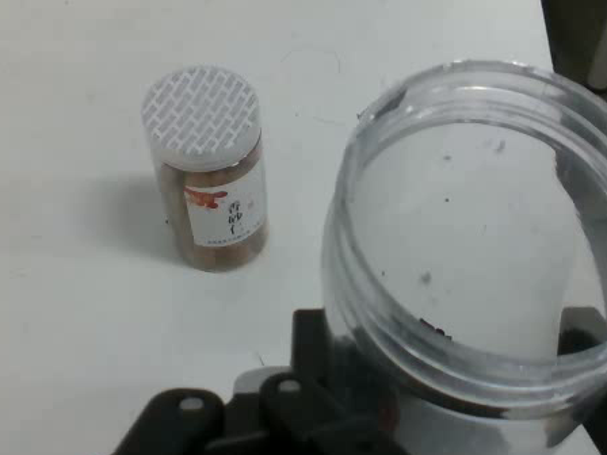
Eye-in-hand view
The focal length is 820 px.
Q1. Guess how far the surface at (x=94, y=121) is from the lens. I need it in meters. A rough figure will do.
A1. 0.60

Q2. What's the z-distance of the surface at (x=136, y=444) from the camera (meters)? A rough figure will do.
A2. 0.13

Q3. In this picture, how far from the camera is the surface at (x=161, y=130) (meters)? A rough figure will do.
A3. 0.44

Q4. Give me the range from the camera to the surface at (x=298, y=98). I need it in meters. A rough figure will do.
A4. 0.61

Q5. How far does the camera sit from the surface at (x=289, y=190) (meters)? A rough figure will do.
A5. 0.56

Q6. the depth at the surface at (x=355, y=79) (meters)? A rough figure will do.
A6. 0.62

